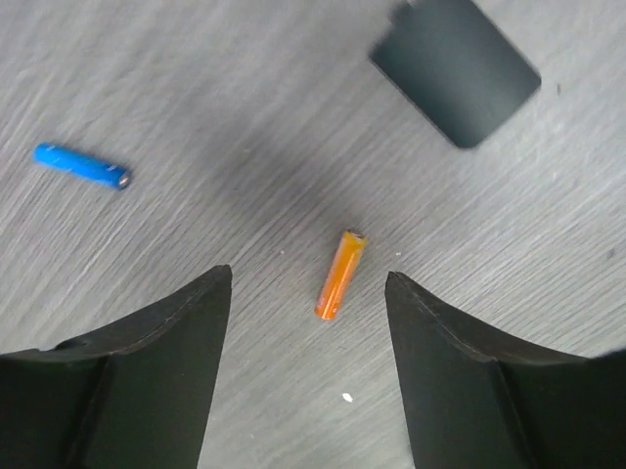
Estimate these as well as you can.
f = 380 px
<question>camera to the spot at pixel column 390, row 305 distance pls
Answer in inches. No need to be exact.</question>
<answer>6 inches</answer>
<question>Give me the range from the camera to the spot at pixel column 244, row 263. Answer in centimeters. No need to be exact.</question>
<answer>18 centimeters</answer>
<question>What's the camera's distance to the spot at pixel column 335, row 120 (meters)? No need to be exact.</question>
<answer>0.16 meters</answer>
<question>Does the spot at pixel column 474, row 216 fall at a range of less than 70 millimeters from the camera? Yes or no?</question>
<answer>No</answer>
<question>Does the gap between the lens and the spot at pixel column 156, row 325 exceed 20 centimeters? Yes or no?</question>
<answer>No</answer>
